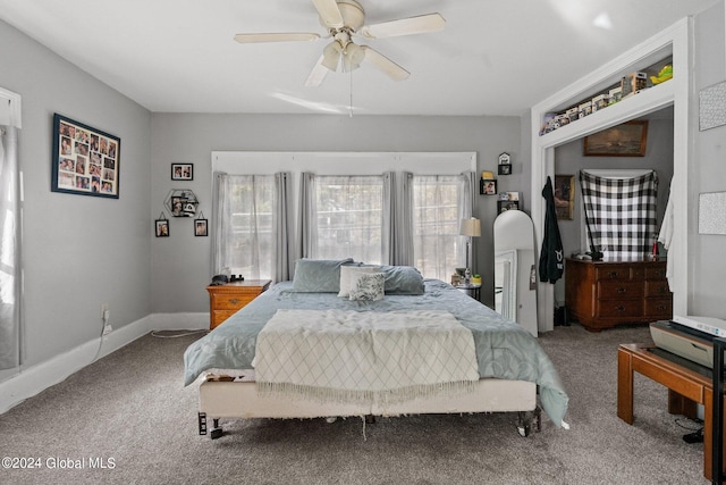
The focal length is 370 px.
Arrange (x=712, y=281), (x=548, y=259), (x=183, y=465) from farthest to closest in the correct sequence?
(x=548, y=259)
(x=712, y=281)
(x=183, y=465)

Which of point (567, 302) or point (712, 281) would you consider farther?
point (567, 302)

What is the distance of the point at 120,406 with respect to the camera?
2.62 m

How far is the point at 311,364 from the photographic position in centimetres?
215

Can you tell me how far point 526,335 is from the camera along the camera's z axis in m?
2.28

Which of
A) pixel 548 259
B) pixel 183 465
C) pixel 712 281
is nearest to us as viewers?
pixel 183 465

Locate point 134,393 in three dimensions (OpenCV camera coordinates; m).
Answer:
(-1.72, 1.13, 2.82)

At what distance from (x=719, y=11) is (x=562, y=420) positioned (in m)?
2.67

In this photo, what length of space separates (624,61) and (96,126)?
469 centimetres

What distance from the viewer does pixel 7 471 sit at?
6.31 ft

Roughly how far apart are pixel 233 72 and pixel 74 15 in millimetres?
1149

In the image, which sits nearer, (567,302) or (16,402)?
(16,402)

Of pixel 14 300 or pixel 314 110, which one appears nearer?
pixel 14 300

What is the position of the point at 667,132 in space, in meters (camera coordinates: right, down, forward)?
(3.94, -1.42, 4.85)

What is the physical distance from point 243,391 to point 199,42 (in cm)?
251

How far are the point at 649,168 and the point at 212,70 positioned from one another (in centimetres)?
530

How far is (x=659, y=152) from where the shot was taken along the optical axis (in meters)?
4.85

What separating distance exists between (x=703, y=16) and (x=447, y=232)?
9.30ft

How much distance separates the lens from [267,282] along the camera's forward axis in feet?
14.2

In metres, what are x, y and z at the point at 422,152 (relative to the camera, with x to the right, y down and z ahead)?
(0.73, -1.10, 4.61)

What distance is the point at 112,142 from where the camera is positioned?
12.3 ft

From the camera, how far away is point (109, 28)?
8.65ft

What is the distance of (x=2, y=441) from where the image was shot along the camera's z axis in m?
2.18
